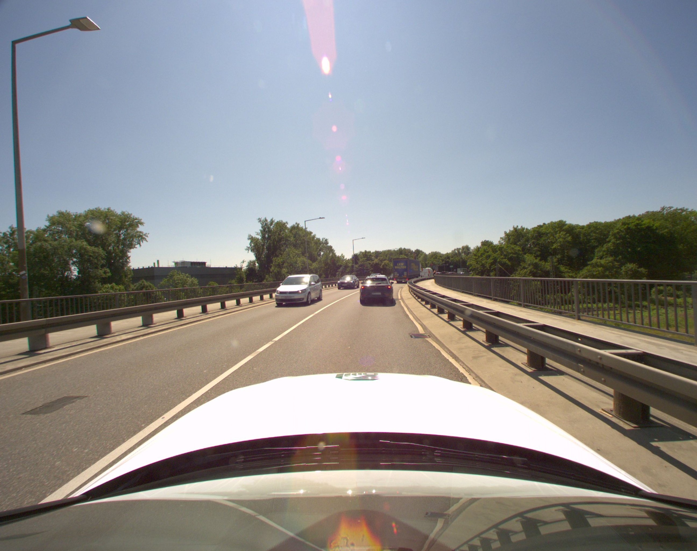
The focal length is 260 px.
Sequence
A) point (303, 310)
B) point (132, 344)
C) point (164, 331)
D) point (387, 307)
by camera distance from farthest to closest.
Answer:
point (387, 307)
point (303, 310)
point (164, 331)
point (132, 344)

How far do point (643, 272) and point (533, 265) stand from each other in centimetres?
2141

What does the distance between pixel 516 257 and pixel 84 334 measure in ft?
302

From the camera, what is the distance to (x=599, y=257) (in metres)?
73.9

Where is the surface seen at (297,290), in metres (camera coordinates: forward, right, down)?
(13.69, -2.93, 0.84)

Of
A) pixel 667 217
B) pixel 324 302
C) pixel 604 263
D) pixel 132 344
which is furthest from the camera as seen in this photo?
pixel 667 217

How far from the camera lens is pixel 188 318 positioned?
9.36m

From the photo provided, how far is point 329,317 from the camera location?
9.41 meters

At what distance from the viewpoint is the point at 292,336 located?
21.4 feet

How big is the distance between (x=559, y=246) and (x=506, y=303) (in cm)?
8976

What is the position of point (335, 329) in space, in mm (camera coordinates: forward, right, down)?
(7387, -516, 1564)

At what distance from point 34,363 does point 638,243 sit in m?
104

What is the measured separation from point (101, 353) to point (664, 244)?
10612 centimetres

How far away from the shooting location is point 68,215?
79057 mm

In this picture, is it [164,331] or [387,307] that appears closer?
[164,331]

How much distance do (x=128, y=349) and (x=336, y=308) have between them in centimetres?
747

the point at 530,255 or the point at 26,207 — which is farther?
the point at 530,255

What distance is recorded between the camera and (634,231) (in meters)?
68.7

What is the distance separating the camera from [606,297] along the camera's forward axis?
18.4ft

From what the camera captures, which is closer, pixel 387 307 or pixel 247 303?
pixel 387 307

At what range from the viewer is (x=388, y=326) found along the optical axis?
760 cm

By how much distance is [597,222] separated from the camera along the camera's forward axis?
78654mm

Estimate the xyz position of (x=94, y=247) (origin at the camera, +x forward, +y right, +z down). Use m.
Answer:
(76.59, -76.05, -7.55)
